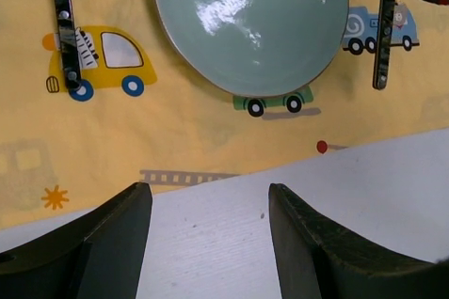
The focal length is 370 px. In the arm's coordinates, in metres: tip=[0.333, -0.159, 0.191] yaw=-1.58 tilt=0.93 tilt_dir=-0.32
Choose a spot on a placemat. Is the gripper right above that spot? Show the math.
Placemat: at (17, 153)
Going straight down, the gripper lands at: (136, 165)
Gap right in the image: about -0.090 m
Gap up in the image: about 0.011 m
Image right, in the arm's axes = (cos(yaw), sin(yaw)) = (cos(-1.58), sin(-1.58)) = (-0.009, -1.000)
Image up, in the arm's axes = (-sin(yaw), cos(yaw)) = (1.000, -0.009)
Move = gap right * image right + gap up * image up = -0.090 * (-0.009, -1.000) + 0.011 * (1.000, -0.009) = (0.012, 0.090) m
Target = tip + move = (0.333, -0.159) + (0.012, 0.090) = (0.345, -0.069) m
Distance to move = sqrt(0.012^2 + 0.090^2) = 0.091 m
Lined up (within 0.02 m)? 0.091 >= 0.02, so no
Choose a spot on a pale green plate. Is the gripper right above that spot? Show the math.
Pale green plate: at (260, 39)
Going straight down, the gripper lands at: (136, 165)
Gap right in the image: about 0.114 m
Gap up in the image: about 0.117 m
Image right, in the arm's axes = (cos(yaw), sin(yaw)) = (cos(-1.58), sin(-1.58)) = (-0.009, -1.000)
Image up, in the arm's axes = (-sin(yaw), cos(yaw)) = (1.000, -0.009)
Move = gap right * image right + gap up * image up = 0.114 * (-0.009, -1.000) + 0.117 * (1.000, -0.009) = (0.116, -0.115) m
Target = tip + move = (0.333, -0.159) + (0.116, -0.115) = (0.449, -0.274) m
Distance to move = sqrt(0.116^2 + (-0.115)^2) = 0.163 m
Lined up (within 0.02 m)? 0.163 >= 0.02, so no
